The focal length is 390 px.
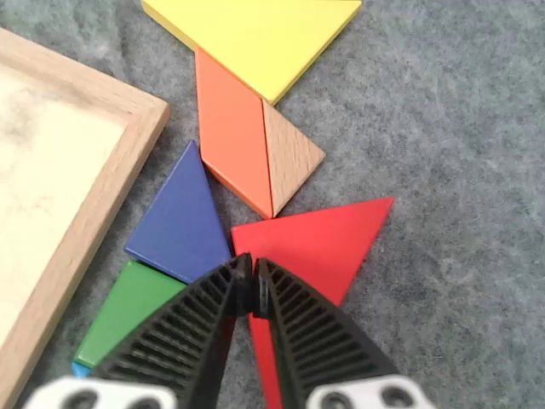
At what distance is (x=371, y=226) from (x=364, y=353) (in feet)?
0.24

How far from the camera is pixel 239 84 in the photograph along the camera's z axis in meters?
0.16

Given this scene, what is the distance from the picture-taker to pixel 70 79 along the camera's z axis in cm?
14.2

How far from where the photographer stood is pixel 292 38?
166 millimetres

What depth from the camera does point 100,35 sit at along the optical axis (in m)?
0.16

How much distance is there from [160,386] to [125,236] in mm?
77

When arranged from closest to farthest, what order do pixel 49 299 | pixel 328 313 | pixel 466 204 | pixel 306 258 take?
pixel 328 313 → pixel 49 299 → pixel 306 258 → pixel 466 204

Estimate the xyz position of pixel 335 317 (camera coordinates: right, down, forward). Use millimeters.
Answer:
(17, 29, 96)

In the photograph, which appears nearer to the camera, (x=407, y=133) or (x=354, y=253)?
(x=354, y=253)

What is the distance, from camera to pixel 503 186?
175mm

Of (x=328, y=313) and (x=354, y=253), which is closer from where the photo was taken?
(x=328, y=313)

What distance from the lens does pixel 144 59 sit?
0.528 ft

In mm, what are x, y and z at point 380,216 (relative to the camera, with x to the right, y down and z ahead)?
(45, 7, 155)

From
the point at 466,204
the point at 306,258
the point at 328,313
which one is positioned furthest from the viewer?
the point at 466,204

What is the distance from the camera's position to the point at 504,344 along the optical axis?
0.515ft

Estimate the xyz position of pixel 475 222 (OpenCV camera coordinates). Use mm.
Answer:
(90, 10, 169)

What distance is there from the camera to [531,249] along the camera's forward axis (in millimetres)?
169

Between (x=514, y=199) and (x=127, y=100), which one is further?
(x=514, y=199)

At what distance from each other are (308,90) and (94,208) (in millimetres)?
100

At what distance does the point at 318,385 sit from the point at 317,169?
98 millimetres

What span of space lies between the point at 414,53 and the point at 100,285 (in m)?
0.17

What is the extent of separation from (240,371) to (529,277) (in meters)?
0.13

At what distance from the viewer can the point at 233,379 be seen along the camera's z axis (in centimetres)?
13.7
